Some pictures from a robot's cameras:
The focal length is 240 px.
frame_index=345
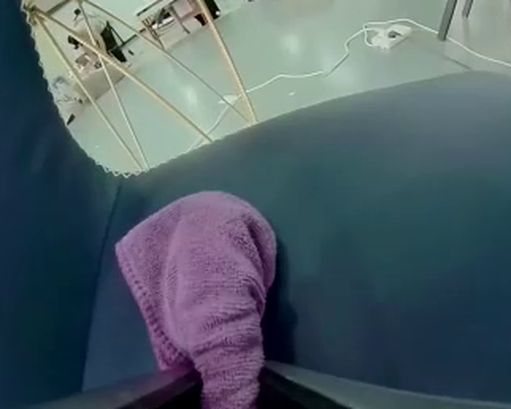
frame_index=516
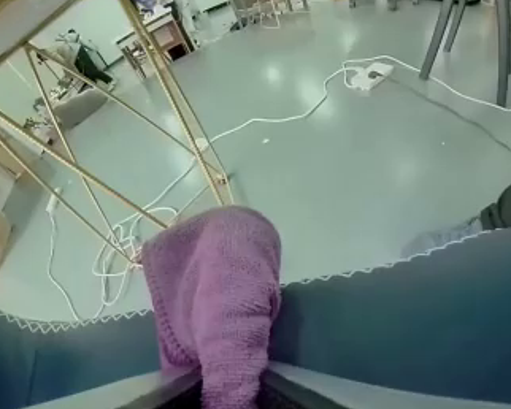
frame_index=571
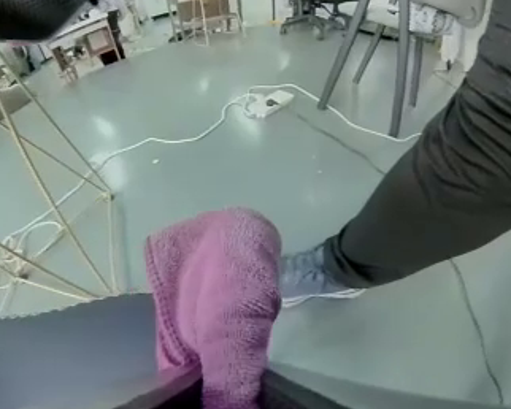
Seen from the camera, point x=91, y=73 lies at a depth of 71 inches.
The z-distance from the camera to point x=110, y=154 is 36 inches.
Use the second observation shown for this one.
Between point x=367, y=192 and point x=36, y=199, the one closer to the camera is point x=367, y=192.
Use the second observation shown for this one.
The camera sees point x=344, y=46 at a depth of 50 inches.
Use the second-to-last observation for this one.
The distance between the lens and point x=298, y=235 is 24 inches.
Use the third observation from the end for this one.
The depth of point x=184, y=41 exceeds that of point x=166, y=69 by 10 inches.
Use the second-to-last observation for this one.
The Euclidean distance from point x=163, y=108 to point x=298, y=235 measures 48 inches.
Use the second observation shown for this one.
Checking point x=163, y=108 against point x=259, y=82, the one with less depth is point x=259, y=82.
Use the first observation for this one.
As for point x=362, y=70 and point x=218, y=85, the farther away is point x=218, y=85.
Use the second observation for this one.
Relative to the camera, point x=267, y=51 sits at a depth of 59 inches.
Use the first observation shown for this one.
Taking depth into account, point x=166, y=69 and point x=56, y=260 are 79 inches apart.
